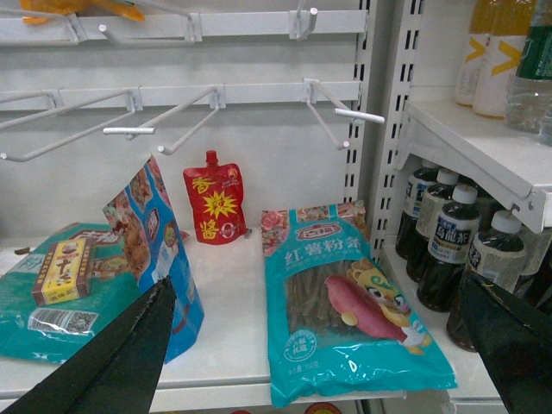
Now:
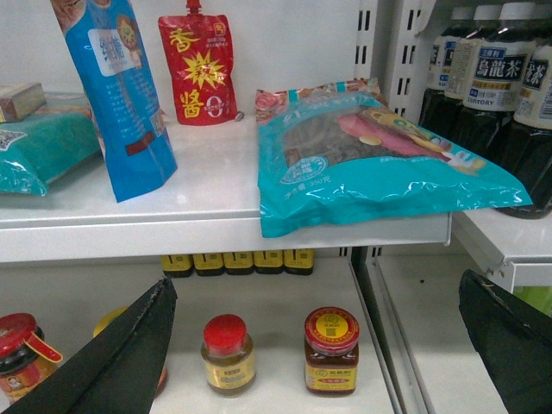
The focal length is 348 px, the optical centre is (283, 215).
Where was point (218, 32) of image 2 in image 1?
[231, 176]
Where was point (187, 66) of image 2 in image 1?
[206, 203]
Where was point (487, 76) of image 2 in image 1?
[444, 239]
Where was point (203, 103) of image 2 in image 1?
[219, 229]
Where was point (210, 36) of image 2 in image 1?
[224, 180]
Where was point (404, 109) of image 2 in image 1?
[386, 220]
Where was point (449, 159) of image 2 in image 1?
[405, 337]
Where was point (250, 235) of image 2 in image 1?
[262, 395]
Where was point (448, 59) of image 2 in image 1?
[419, 196]
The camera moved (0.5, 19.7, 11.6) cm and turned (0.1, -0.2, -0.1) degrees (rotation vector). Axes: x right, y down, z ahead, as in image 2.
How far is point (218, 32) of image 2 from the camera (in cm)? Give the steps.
In image 1: (231, 176)
Lens distortion: small
With the camera's turn undone = (231, 176) rotated by (-0.1, 0.2, 0.1) degrees = (232, 177)
Parallax in y = 177 - 32 = 145 px
Pixels from centre = 177 - 215 = -38 px
Depth = (focal length * move down - pixels from centre * move ahead) / parallax = (348 * 19.7 - (-38) * 11.6) / 145 = (6855.6 - (-440.8)) / 145 = 7296.4 / 145 = 50.3 cm
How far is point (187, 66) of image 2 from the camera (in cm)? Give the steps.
In image 1: (206, 203)
Lens distortion: small
With the camera's turn undone = (206, 203) rotated by (-0.1, 0.2, 0.1) degrees = (207, 203)
Parallax in y = 203 - 66 = 137 px
Pixels from centre = 203 - 215 = -12 px
Depth = (focal length * move down - pixels from centre * move ahead) / parallax = (348 * 19.7 - (-12) * 11.6) / 137 = (6855.6 - (-139.2)) / 137 = 6994.8 / 137 = 51.1 cm
